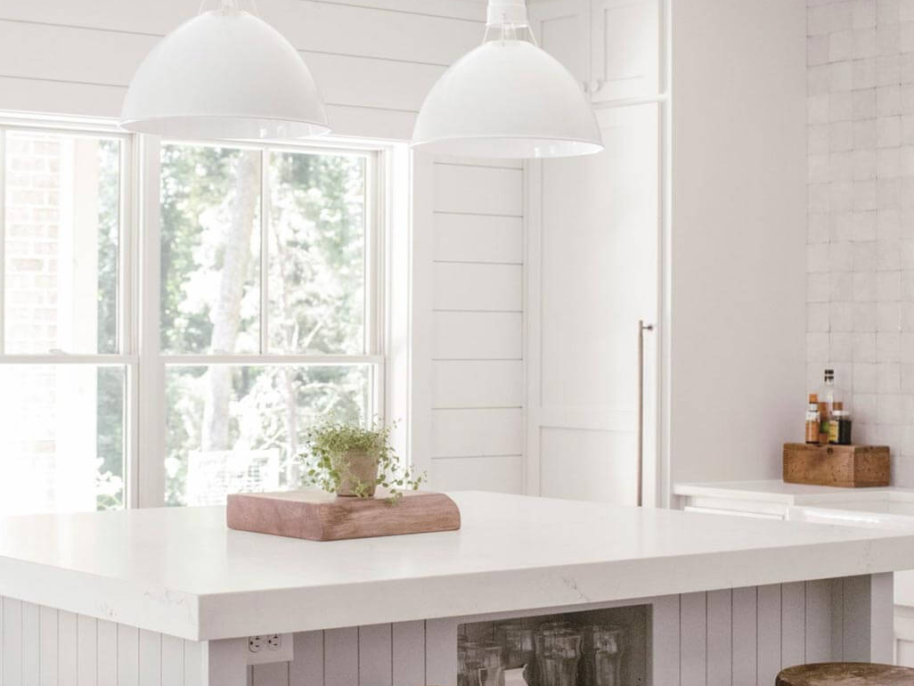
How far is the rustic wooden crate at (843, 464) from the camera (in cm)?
593.4
